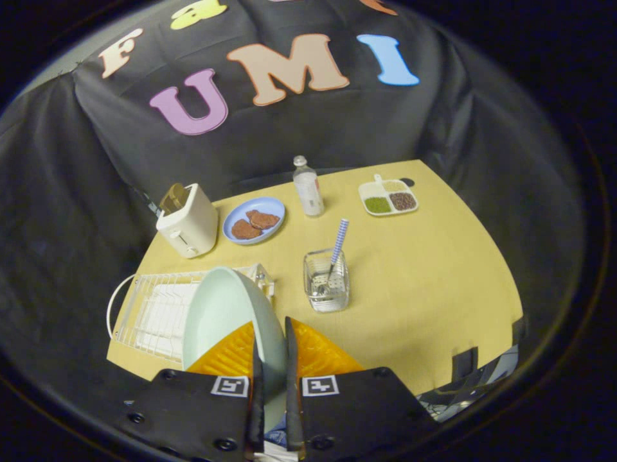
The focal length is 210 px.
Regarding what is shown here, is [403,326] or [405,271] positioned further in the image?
[405,271]

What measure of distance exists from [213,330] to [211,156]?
31.36 inches

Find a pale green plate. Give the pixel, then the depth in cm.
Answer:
[223,312], 19.8 cm

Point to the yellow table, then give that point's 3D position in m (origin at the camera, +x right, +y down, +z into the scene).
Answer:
(427, 283), at (0.256, 0.121, 0.381)

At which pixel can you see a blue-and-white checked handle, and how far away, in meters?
[338, 240], 0.363 meters

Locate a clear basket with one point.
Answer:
[325, 283]

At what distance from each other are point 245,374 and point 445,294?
0.428 metres

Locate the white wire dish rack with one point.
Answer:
(153,315)

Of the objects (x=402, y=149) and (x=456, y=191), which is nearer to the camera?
(x=402, y=149)

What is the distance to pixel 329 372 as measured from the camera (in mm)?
73

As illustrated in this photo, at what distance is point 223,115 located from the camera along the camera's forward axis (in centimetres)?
63.5

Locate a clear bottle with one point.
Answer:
[308,188]

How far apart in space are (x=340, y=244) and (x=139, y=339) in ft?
1.942

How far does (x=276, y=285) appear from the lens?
1.504 feet

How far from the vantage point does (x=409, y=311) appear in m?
0.345

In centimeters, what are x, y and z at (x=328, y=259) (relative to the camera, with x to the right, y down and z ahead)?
(3.8, 6.2, 40.0)

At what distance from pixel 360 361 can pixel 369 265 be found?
0.234 m

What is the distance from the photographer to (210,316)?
21.1 centimetres

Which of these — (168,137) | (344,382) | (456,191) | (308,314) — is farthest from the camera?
(456,191)

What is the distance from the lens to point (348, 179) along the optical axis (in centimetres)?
72.9

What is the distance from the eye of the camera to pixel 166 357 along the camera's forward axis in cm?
31.8

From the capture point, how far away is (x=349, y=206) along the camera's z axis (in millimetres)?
612

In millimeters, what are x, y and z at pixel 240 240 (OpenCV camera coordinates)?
(-190, 31, 566)
